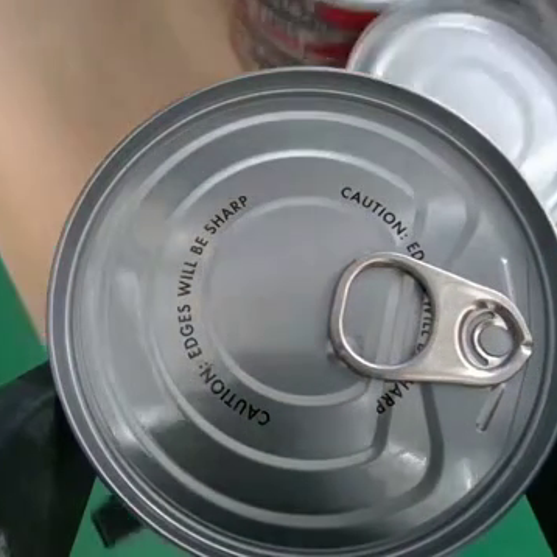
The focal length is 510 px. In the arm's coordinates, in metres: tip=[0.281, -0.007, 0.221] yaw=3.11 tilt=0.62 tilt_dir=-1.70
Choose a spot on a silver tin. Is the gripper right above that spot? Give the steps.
Silver tin: at (313, 308)
Going straight down, the gripper lands at: (311, 363)
Offset right in the picture ≈ -0.005 m
Offset up in the picture ≈ 0.005 m
Picture right, in the arm's axes = (cos(yaw), sin(yaw)) = (cos(3.11), sin(3.11)) = (-1.000, 0.032)
Picture up, in the arm's axes = (-sin(yaw), cos(yaw)) = (-0.032, -1.000)
Move = offset right · picture right + offset up · picture up = -0.005 · (-1.000, 0.032) + 0.005 · (-0.032, -1.000) = (0.005, -0.005) m
Goal = tip + move = (0.281, -0.007) + (0.005, -0.005) = (0.286, -0.012) m
Distance to move = √(0.005² + (-0.005)²) = 0.007 m
Lined up (within 0.02 m)? 0.007 < 0.02, so yes
